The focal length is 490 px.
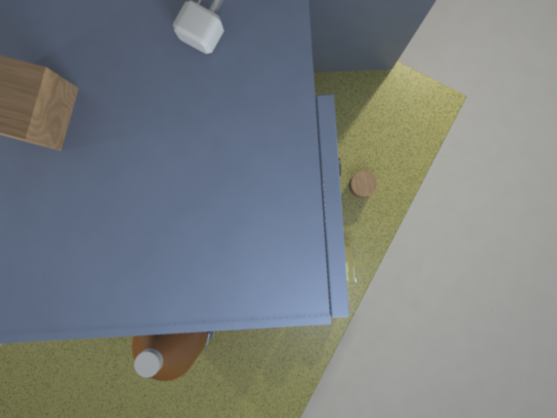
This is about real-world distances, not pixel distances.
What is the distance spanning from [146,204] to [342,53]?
52.7cm

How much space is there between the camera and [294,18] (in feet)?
1.264

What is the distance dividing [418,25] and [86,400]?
0.843 m

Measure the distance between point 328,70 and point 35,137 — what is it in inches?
24.89

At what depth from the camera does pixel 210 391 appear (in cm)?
88.1

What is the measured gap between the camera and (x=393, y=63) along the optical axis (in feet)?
2.812

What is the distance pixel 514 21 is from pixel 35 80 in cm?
177.3

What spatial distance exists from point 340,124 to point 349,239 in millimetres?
211

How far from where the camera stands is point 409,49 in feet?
5.582

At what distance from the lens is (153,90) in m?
0.386

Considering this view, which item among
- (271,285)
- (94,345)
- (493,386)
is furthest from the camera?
(493,386)

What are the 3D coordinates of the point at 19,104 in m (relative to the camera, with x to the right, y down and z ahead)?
(-0.178, -0.072, 0.336)

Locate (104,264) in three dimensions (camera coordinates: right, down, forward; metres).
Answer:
(-0.136, 0.043, 0.382)

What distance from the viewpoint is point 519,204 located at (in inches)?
65.84

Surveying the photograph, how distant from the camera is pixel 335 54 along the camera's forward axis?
2.633ft

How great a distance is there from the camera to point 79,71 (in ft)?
1.274

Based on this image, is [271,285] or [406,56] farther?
[406,56]

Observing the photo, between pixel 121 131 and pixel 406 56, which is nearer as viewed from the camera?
pixel 121 131

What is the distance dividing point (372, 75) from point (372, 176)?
194 mm

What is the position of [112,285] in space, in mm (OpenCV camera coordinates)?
(-130, 60, 382)

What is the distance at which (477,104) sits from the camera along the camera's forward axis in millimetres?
1688

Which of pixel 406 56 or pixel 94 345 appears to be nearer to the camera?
pixel 94 345

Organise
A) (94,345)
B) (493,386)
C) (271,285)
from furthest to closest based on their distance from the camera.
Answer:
(493,386)
(94,345)
(271,285)
